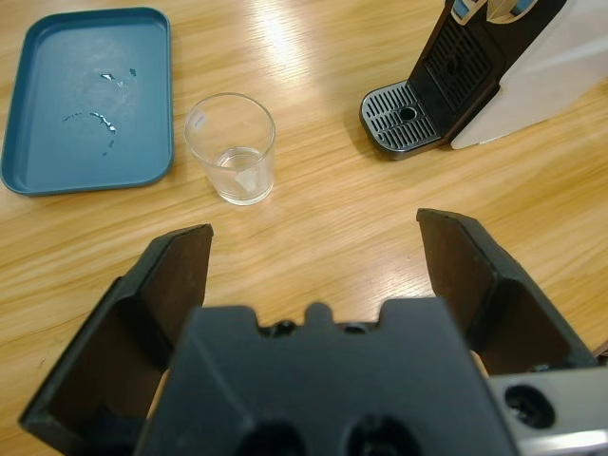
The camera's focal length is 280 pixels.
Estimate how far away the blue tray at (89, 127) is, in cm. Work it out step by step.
True size ≈ 16.7 cm
Opposite edges: (11, 103), (170, 98)
Size in pixels = √((170 − 11)² + (103 − 98)²) = 159 px
Distance = focal length × true size ÷ size in pixels = 280 × 16.7 ÷ 159 = 29.4 cm
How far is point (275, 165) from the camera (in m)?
0.317
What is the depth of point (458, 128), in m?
0.305
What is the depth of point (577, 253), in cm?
32.9
